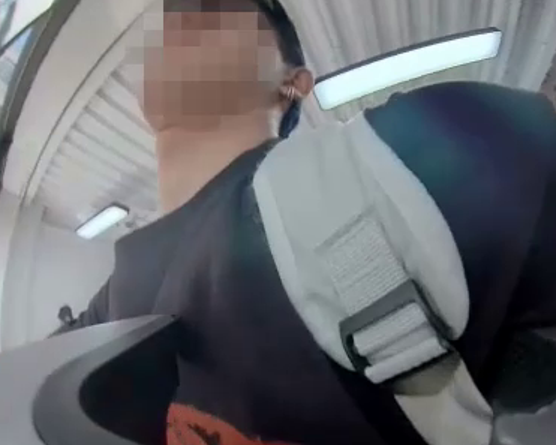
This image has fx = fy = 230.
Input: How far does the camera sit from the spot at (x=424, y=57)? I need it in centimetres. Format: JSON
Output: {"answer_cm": 104.3}
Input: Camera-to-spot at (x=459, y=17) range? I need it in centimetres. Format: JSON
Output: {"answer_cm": 94.4}
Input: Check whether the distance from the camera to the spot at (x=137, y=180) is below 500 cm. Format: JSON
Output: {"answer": true}
